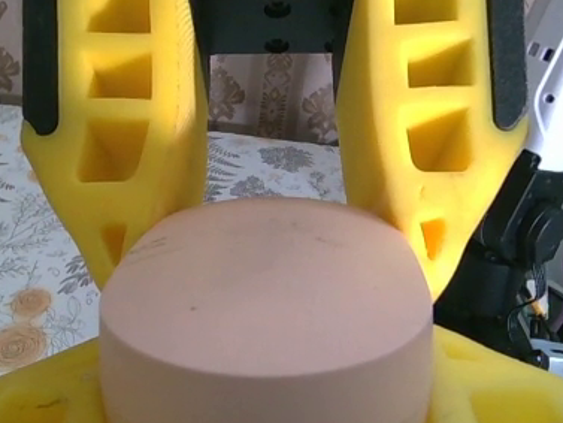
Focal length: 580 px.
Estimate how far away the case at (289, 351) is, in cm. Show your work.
Real size ≈ 3.6 cm
Opposite edges: (100, 351), (432, 351)
Size in pixels = 432 − 100 = 332 px
Distance from the camera = focal length × real size / size in pixels = 580 × 3.6 / 332 = 6.3 cm
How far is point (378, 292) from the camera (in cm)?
6.6
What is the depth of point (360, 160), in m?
0.100
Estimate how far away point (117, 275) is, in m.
0.070
